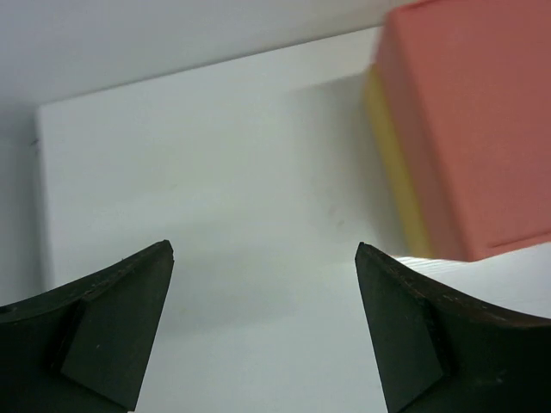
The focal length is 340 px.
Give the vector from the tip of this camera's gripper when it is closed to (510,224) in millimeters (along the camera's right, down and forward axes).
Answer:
(170, -6, 86)

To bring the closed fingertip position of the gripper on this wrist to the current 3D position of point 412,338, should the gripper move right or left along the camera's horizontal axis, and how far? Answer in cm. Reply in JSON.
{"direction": "right", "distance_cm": 4.2}

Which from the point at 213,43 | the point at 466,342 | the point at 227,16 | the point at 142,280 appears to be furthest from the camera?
the point at 213,43

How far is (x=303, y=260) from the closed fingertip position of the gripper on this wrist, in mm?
244

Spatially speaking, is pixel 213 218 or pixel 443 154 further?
pixel 213 218

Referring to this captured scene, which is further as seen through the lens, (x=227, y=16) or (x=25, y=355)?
(x=227, y=16)

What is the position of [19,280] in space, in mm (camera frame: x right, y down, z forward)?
(-350, 99, 451)

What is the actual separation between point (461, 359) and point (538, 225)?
224 mm

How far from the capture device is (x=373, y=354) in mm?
367

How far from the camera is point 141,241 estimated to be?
0.408 m

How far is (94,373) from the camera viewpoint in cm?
8.8

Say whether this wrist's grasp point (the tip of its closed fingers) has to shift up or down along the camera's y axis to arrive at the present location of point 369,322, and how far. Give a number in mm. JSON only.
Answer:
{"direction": "down", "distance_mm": 26}

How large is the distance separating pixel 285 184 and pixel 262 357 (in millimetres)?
199

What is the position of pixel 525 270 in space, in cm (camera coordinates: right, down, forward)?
(26.7, 6.9, 36.1)

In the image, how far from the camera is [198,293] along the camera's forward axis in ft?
1.291

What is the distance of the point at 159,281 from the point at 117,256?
1.023ft

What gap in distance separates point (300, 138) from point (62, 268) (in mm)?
334

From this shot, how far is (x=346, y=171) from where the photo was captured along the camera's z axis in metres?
0.395

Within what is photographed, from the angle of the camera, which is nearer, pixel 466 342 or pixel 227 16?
pixel 466 342

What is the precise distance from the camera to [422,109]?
25.4cm

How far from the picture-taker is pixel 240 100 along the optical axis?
0.418 metres

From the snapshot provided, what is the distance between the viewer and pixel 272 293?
0.386m

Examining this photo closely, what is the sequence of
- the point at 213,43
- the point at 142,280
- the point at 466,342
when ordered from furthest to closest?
the point at 213,43 → the point at 142,280 → the point at 466,342

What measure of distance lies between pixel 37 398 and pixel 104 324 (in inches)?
0.95

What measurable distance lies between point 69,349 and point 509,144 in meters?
0.281

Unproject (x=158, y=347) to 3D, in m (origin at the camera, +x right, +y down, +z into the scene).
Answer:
(-0.140, 0.164, 0.390)

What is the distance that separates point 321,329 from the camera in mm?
376
